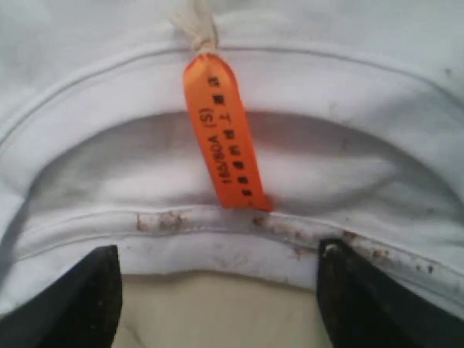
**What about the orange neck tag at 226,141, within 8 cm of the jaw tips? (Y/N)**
Y

